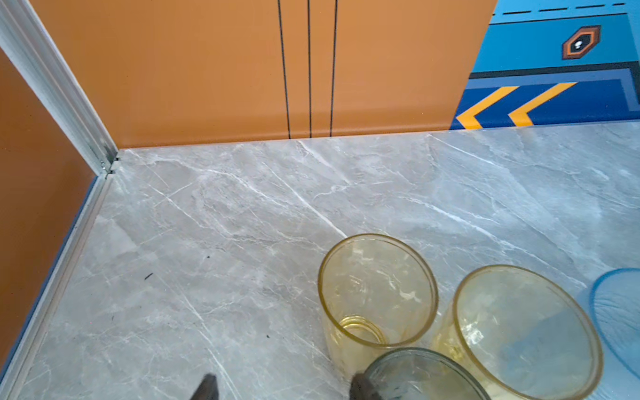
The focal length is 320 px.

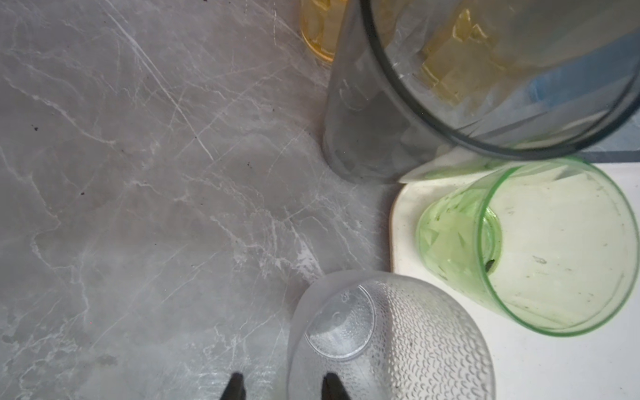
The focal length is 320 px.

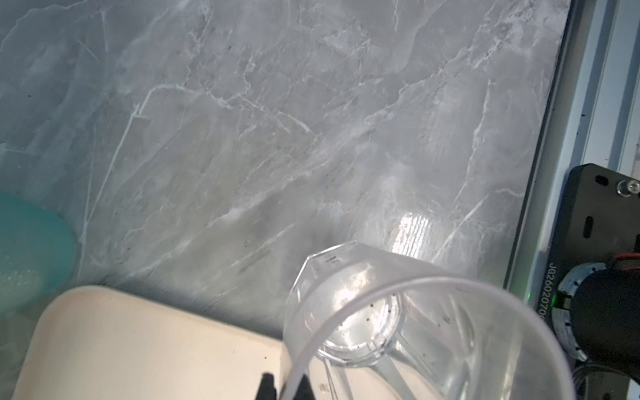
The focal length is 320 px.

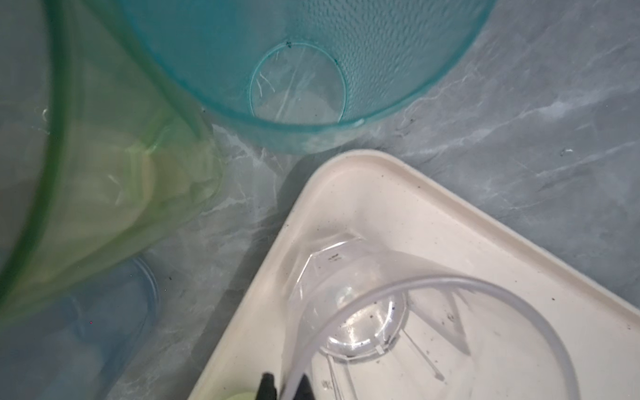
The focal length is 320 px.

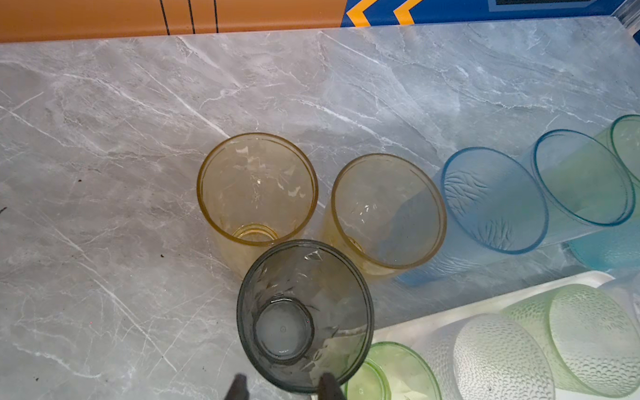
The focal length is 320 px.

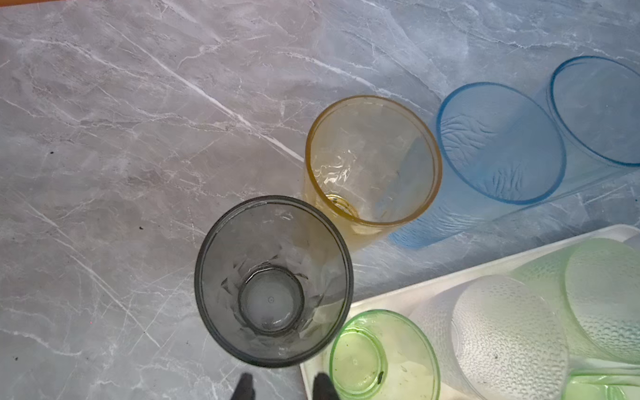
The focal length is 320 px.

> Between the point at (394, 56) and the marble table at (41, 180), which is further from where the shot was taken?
The point at (394, 56).
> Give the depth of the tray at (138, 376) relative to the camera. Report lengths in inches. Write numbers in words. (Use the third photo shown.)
Eight inches.
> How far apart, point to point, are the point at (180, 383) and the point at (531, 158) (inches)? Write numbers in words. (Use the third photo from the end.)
Nine inches.
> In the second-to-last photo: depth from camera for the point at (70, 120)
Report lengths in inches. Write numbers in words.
Fourteen inches.
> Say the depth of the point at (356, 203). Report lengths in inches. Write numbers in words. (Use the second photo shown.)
Nine inches.
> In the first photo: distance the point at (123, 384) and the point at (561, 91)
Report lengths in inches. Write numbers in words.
Twenty-eight inches.
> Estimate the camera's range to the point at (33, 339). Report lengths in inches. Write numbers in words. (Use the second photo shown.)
Seven inches.
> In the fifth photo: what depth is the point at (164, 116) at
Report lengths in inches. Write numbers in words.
Fifteen inches.
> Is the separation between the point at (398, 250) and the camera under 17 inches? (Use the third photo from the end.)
Yes.
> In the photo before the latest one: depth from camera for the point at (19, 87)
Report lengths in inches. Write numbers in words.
Fourteen inches.
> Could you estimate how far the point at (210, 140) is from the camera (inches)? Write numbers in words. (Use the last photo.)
Thirteen inches.
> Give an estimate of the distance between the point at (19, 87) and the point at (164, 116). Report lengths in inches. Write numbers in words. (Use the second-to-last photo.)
Seven inches.
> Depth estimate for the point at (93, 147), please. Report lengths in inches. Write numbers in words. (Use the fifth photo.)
Fourteen inches.
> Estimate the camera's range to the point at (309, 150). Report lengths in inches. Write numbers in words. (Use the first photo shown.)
Twenty inches.
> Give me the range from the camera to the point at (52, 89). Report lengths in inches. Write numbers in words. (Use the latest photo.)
Thirteen inches.
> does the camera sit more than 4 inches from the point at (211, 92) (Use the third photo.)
Yes.
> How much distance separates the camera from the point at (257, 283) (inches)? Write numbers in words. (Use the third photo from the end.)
Seven inches.
